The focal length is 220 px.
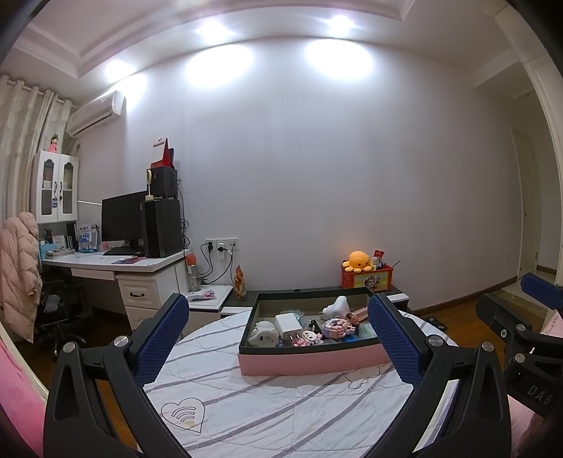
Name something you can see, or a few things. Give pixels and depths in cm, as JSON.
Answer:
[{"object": "pink tray", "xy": [310, 363], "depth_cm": 28.9}, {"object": "round quilted table", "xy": [267, 404], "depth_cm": 22.7}]

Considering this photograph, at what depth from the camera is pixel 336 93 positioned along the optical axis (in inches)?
56.00

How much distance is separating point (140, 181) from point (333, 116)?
163.5cm

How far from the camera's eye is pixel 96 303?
1.697 meters

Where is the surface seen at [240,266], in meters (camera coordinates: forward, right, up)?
(1.549, -0.261, -0.253)

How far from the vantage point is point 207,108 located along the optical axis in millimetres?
1464

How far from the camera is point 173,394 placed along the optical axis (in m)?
0.228

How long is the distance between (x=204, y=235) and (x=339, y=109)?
140.2 centimetres

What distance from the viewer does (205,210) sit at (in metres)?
1.529

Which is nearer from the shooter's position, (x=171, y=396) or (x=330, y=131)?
(x=171, y=396)

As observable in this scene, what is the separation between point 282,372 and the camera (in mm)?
293

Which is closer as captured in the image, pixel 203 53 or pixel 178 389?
pixel 178 389

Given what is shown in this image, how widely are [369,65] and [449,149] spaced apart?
3.476 ft

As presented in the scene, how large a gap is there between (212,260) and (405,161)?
66.70 inches

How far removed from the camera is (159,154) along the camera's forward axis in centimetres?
125.5

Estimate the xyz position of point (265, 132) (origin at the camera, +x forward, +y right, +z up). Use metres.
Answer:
(1.470, -0.081, 0.727)

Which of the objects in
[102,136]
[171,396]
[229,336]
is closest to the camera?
[171,396]

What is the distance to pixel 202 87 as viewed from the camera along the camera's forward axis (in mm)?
1446
